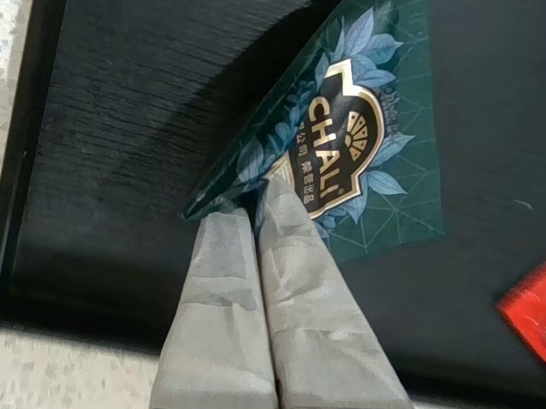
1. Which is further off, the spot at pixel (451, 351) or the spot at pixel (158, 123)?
the spot at pixel (451, 351)
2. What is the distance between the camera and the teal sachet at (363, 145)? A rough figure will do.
14 centimeters
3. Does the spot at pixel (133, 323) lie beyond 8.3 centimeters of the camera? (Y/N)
Y
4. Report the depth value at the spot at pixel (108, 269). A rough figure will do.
15 centimeters
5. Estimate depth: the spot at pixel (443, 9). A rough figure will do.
15 centimeters
